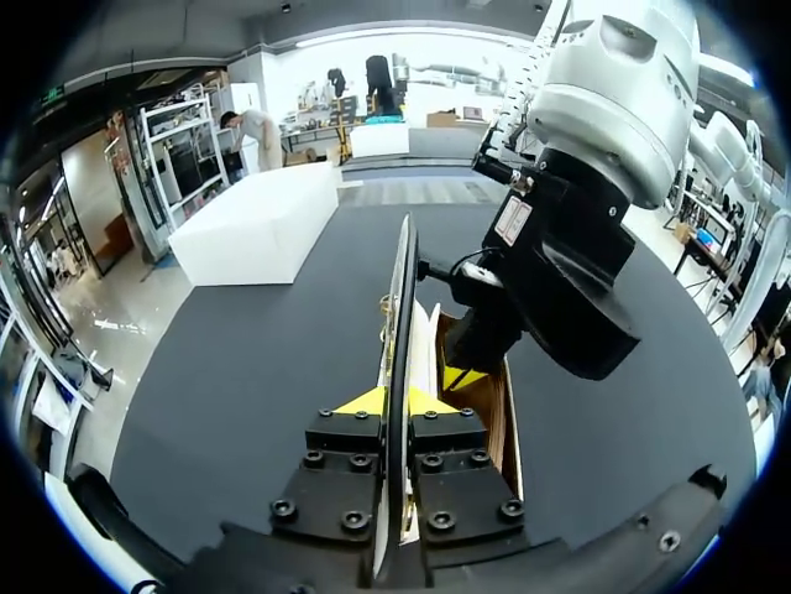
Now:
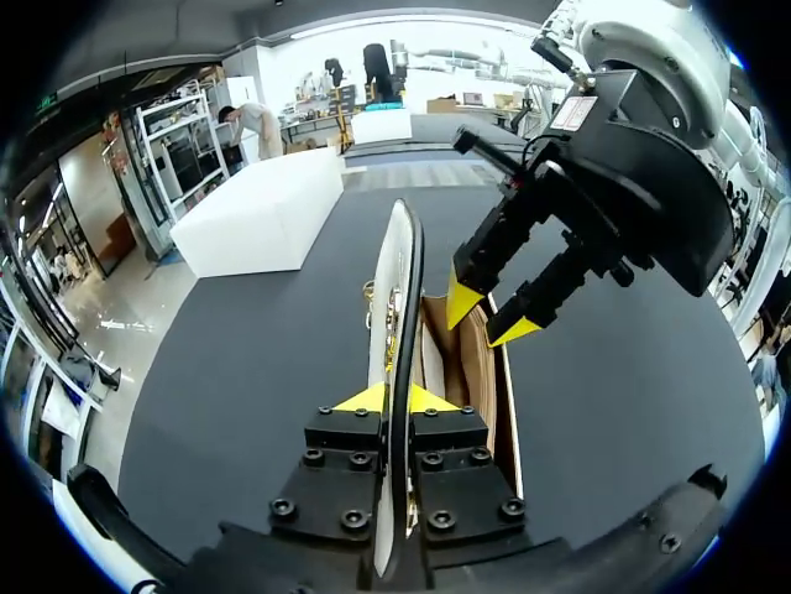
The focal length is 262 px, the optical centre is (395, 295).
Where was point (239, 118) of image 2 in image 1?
[240, 124]
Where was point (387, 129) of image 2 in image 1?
[385, 143]
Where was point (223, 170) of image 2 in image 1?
[222, 176]
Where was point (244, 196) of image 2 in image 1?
[242, 208]
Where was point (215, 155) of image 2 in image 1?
[215, 160]
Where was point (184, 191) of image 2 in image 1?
[183, 195]
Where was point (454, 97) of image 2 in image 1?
[454, 111]
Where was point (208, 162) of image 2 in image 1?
[208, 167]
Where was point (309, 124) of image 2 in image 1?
[310, 134]
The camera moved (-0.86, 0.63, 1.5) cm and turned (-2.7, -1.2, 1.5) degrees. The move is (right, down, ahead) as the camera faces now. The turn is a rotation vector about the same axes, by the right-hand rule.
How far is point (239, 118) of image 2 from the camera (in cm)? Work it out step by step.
Same point in image 1: (240, 124)
Lens distortion: too large to triangulate
Depth by eye ≈ 275.7 cm
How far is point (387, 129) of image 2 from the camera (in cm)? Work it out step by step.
Same point in image 1: (385, 143)
Lens distortion: too large to triangulate
Depth by eye ≈ 127.2 cm
